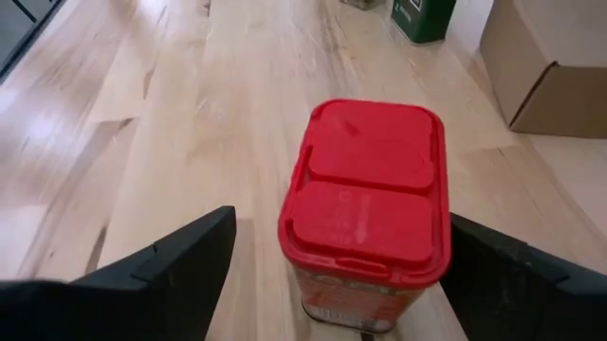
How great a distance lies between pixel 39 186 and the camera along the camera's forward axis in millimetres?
206

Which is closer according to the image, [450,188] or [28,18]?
[450,188]

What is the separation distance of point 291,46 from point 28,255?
247 mm

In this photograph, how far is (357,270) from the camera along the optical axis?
7.4 centimetres

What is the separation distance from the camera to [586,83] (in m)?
0.171

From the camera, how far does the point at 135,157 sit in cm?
21.6

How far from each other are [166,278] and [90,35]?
0.375 m

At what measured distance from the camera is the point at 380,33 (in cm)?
29.0

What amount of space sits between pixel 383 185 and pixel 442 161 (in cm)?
2.1

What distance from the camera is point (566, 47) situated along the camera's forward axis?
17.3 cm

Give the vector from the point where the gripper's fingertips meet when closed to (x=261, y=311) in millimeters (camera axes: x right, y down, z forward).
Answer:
(-31, 50, 41)

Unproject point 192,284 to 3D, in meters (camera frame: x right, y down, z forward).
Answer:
(-0.026, 0.026, 0.072)

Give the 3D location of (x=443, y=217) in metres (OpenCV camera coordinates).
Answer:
(0.036, 0.012, 0.079)

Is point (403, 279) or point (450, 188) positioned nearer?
point (403, 279)

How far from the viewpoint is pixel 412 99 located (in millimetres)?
232

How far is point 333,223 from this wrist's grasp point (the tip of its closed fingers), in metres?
0.033

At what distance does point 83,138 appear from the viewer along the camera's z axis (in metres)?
0.231

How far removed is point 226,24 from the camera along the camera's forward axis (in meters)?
0.321

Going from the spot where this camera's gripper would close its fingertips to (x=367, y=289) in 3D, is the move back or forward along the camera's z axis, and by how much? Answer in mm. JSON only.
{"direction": "back", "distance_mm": 27}

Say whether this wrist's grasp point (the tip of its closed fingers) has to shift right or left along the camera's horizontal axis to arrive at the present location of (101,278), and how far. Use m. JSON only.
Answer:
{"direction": "left", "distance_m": 0.049}

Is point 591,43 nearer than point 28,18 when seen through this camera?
Yes

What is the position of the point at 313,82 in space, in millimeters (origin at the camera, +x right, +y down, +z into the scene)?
(8, -73, 252)

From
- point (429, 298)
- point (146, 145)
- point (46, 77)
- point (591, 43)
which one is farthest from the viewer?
point (46, 77)

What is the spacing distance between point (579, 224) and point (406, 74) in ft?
0.500

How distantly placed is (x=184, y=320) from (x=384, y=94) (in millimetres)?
213

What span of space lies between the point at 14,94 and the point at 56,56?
59 mm

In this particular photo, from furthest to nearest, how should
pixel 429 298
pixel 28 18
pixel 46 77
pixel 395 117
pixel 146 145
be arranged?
pixel 28 18
pixel 46 77
pixel 146 145
pixel 429 298
pixel 395 117
